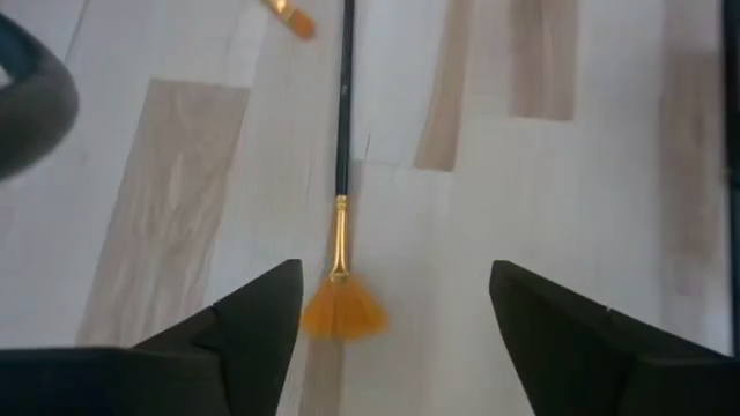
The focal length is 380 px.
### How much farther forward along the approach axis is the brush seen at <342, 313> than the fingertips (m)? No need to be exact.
roughly 0.02m

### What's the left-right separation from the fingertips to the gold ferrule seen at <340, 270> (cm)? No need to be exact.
left 2cm

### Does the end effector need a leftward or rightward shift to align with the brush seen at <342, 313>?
left

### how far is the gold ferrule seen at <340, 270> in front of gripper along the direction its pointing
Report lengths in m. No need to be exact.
roughly 0.03m

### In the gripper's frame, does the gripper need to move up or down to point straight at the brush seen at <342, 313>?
down

